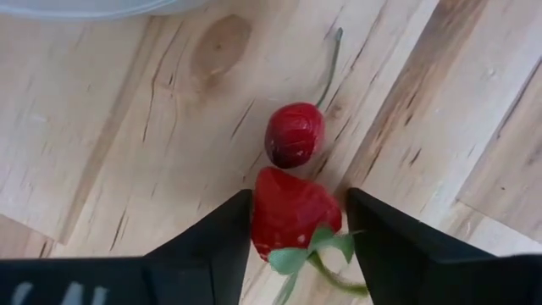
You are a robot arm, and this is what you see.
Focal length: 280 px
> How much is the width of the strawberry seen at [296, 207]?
Around 26 mm, I'd say.
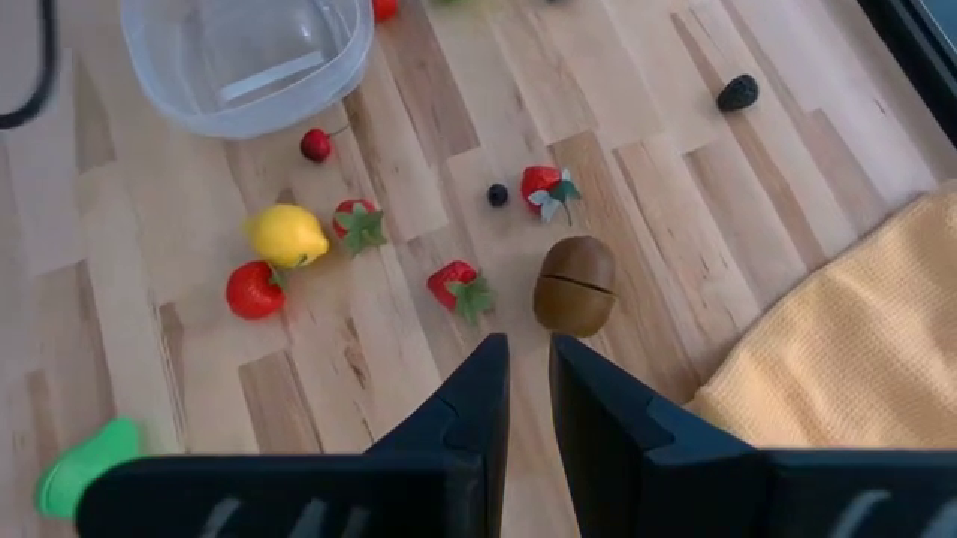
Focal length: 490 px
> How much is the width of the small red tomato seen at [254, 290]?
Around 36 mm, I'd say.
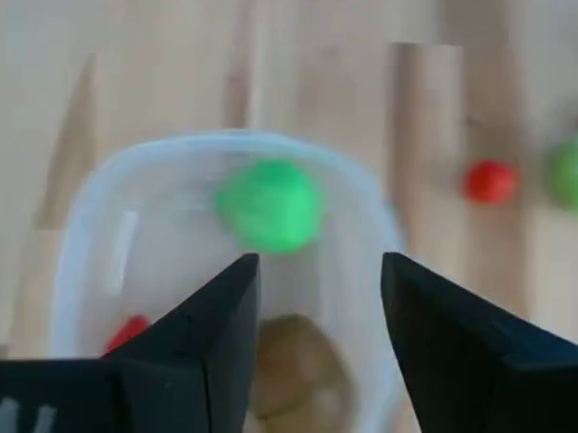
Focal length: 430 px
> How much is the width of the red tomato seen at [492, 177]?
Around 30 mm, I'd say.
